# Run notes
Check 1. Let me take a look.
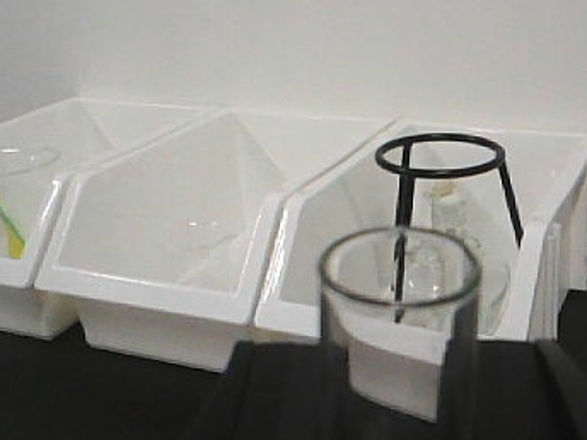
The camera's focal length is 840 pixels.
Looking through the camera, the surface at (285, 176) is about 27.8in away.
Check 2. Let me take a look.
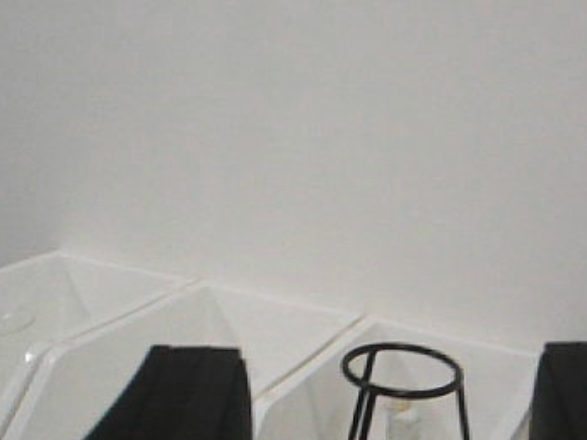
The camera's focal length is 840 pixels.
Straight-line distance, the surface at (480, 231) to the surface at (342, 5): 8.1in.
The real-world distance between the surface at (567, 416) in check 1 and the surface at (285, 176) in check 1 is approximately 24.4in.
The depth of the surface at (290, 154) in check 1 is 27.5in.
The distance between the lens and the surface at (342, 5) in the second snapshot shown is 25.8in.
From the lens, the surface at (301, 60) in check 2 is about 26.8in away.
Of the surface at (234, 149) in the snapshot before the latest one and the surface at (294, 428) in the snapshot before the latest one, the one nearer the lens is the surface at (294, 428) in the snapshot before the latest one.
